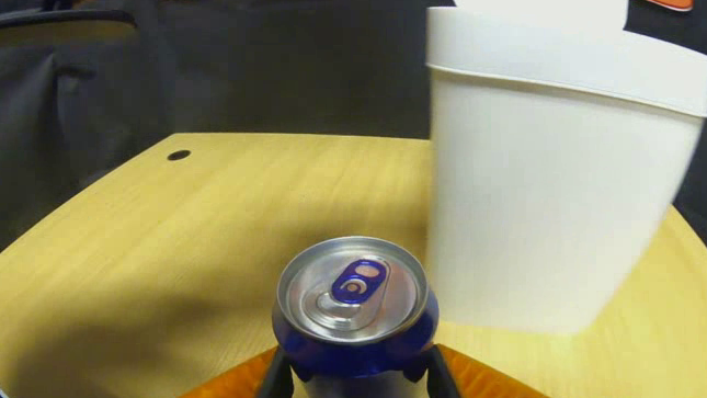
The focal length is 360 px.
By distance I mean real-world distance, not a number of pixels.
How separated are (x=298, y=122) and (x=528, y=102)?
1.825 ft

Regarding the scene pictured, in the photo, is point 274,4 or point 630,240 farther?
point 274,4

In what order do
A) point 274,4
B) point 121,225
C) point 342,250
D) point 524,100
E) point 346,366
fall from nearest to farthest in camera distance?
point 346,366 → point 342,250 → point 524,100 → point 121,225 → point 274,4

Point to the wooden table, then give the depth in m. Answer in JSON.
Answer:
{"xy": [144, 261], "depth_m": 0.371}

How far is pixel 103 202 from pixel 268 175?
30.4cm

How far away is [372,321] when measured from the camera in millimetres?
105

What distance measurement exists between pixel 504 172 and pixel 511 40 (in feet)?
0.278

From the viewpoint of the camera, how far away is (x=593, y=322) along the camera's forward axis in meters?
0.265

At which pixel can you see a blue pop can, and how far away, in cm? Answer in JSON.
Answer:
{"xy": [356, 326], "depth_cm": 10.4}

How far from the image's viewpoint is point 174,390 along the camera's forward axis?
0.225 m

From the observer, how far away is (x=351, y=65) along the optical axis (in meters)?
0.551

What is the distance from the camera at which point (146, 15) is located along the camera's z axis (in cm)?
53.8

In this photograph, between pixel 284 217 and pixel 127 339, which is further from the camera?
pixel 284 217

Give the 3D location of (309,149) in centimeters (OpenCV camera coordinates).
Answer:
(-7.7, -9.9, 61.4)

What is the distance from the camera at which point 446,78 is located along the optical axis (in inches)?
6.96

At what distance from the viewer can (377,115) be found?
0.614 meters

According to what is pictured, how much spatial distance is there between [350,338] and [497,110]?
0.145m

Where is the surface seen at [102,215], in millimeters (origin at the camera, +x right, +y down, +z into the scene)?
(-401, 28, 461)

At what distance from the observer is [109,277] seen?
343 millimetres

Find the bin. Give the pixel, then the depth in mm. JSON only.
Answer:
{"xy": [554, 183], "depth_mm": 182}
